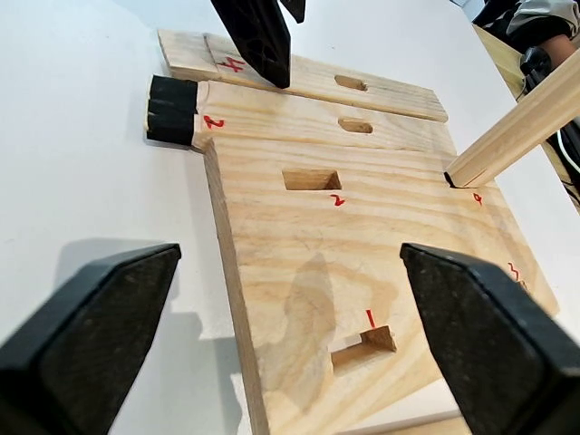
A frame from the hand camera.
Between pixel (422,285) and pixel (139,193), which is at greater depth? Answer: pixel (139,193)
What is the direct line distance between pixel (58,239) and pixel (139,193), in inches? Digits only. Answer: 1.5
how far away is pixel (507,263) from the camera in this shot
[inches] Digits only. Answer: 7.8
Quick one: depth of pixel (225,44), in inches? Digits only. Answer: 6.8
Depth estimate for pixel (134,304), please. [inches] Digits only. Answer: 2.8
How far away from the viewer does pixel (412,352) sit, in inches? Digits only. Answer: 5.3
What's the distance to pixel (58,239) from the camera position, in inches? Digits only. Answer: 4.5
